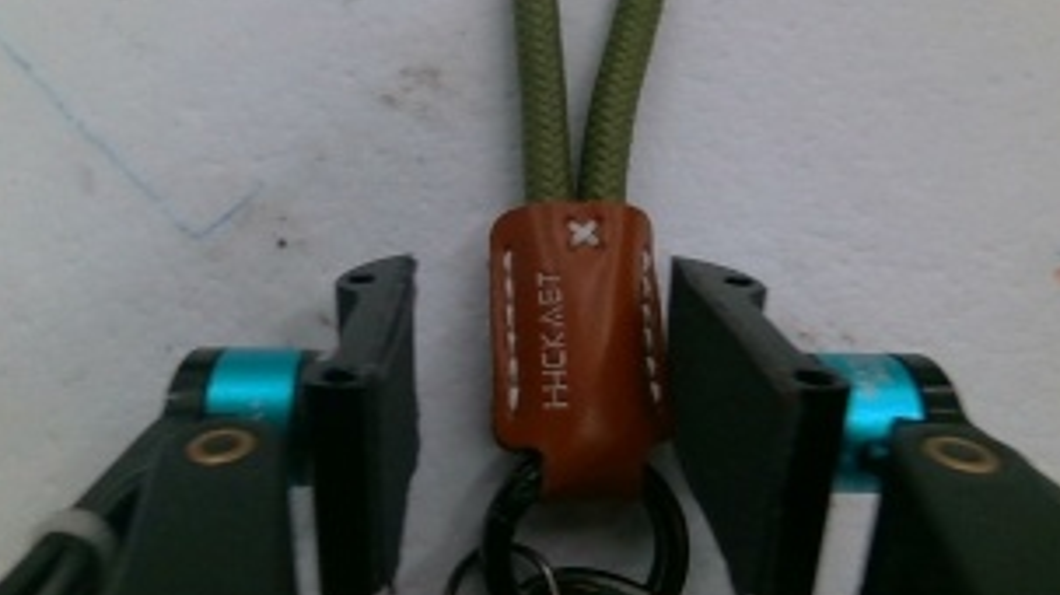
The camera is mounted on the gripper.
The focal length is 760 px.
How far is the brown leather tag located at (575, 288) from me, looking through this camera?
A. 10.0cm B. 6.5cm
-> A.
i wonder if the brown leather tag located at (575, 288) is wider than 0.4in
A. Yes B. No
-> A.
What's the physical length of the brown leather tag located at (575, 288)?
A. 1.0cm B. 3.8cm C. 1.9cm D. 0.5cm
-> B.
